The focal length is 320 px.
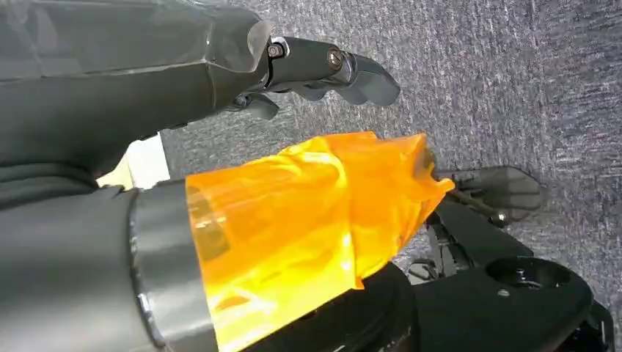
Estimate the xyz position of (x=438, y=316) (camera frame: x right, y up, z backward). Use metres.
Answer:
(0.074, -0.084, -0.194)

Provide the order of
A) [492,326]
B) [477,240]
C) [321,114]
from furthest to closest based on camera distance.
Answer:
1. [321,114]
2. [477,240]
3. [492,326]

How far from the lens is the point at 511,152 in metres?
0.555

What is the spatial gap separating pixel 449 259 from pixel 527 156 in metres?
0.335

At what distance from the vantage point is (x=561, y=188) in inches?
20.84

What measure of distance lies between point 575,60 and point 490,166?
202mm

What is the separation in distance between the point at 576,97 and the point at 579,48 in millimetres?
72

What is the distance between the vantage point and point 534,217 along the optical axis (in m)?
0.553

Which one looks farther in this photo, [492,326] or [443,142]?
[443,142]

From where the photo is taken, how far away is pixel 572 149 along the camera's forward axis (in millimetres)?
512

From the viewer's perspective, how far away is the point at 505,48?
52.9 cm

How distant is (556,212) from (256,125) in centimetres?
66.6

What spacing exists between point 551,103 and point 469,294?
45.8 cm

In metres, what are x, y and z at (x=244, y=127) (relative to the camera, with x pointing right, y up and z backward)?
(-0.197, 0.141, -0.839)

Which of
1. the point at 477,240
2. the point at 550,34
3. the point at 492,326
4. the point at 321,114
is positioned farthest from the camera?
the point at 321,114

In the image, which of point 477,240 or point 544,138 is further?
point 544,138

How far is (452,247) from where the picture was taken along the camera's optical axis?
0.336m

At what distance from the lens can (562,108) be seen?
50.7 cm

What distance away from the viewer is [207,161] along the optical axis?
3.075 ft

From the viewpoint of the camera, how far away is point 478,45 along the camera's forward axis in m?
0.546

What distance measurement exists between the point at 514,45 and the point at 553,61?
64mm

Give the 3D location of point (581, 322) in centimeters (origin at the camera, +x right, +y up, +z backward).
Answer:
(15.5, -8.3, -18.5)

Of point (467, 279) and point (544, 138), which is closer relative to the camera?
point (467, 279)
